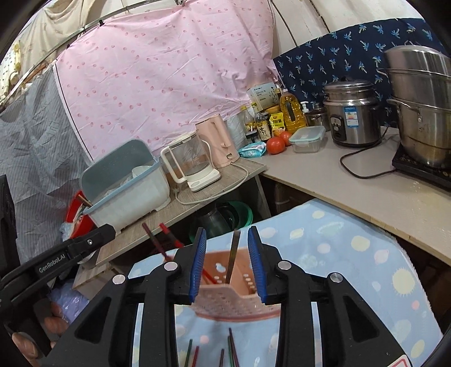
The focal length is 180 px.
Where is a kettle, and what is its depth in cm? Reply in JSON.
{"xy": [212, 130], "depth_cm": 74.9}
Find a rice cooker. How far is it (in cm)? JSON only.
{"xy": [351, 103], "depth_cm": 45.0}
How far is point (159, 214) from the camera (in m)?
0.66
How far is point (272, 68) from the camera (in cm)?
95.8
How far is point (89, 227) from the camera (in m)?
0.67
